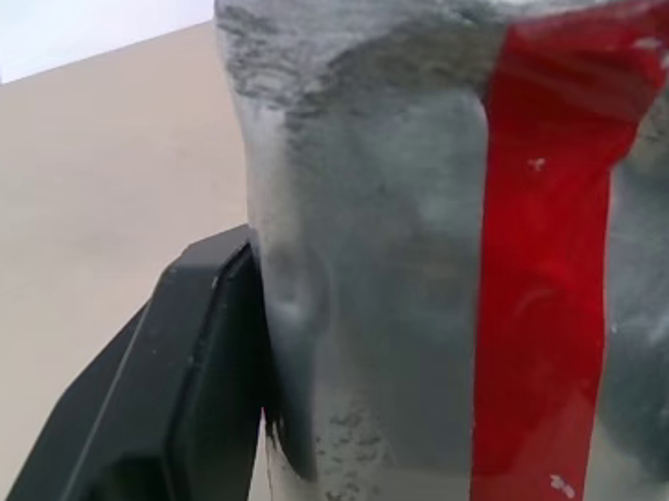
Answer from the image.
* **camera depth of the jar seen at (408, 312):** 6.3 cm
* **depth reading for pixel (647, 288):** 6.2 cm
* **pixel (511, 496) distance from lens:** 7.2 cm
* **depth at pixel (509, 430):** 6.8 cm
